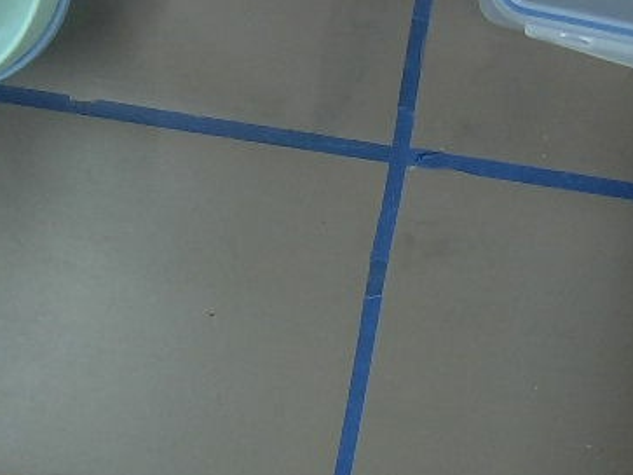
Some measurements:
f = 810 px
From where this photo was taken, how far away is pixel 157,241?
Pixel 157,241 has a depth from the camera of 47.4 cm.
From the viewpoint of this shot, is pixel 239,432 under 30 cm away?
No.
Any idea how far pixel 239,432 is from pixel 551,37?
The segment joining pixel 239,432 and pixel 551,37 has a length of 28.6 cm.
